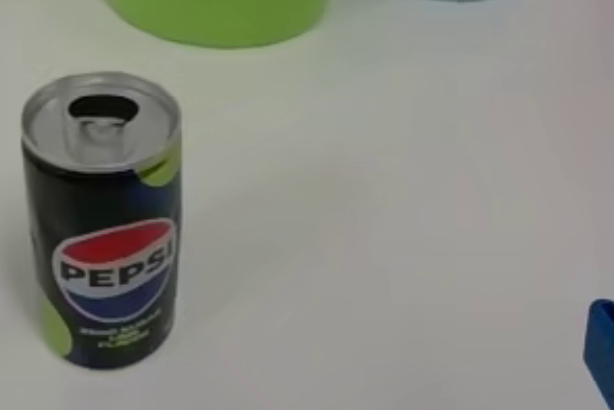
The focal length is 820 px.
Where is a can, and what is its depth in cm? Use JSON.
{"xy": [103, 220], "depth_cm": 26.3}
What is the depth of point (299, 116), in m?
0.448
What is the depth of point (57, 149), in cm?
25.8
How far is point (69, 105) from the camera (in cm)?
27.7
